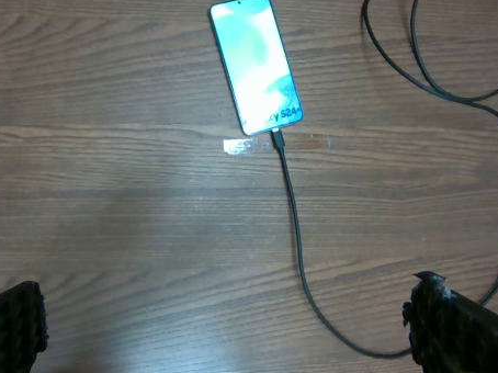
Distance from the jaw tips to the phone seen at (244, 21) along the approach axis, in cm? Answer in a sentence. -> Along the tool axis, the phone sits beyond the tool tip by 38.0 cm.
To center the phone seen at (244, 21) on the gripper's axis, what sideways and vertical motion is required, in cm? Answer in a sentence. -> The sideways and vertical offset from the gripper's axis to the phone seen at (244, 21) is 3.1 cm to the right and 5.2 cm up.
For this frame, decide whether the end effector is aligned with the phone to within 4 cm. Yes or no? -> No
